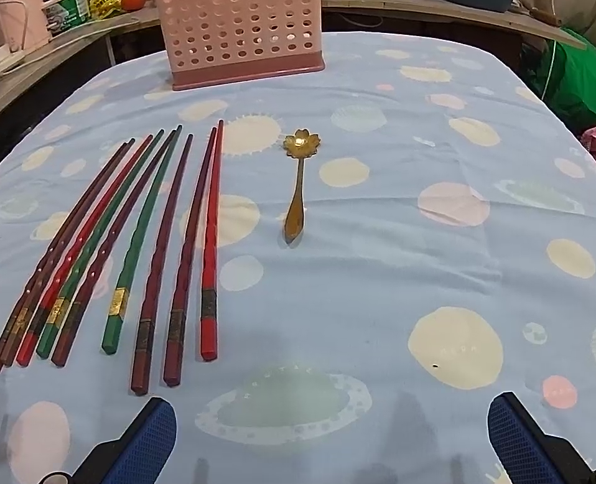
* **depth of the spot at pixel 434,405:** 148 mm
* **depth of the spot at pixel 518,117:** 337 mm
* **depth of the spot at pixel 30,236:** 265 mm
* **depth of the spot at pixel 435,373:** 159 mm
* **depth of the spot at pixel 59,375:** 173 mm
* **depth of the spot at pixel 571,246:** 206 mm
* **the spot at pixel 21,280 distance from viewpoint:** 229 mm
